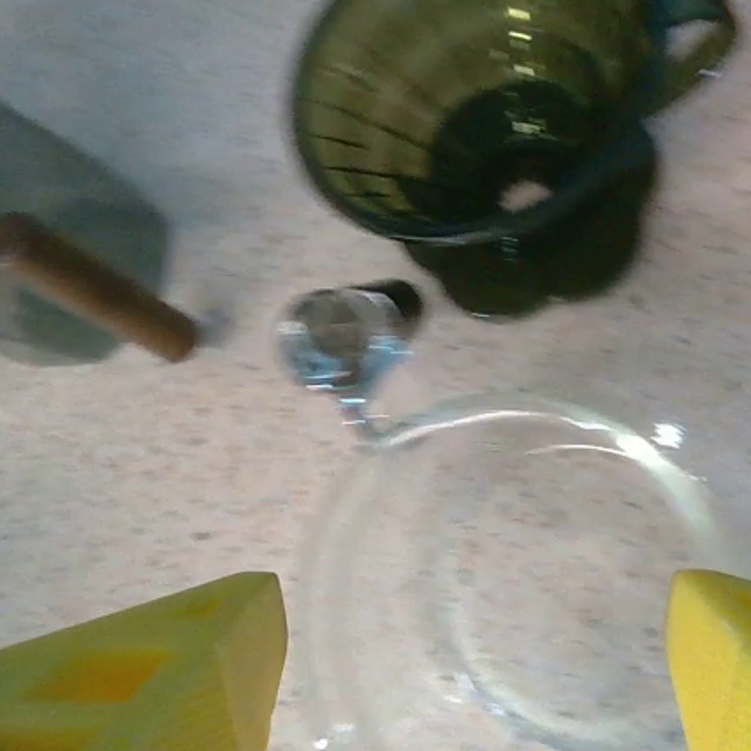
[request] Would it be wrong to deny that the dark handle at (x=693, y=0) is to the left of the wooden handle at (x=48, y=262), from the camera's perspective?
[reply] No.
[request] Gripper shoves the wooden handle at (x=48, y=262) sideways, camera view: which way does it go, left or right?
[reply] Left.
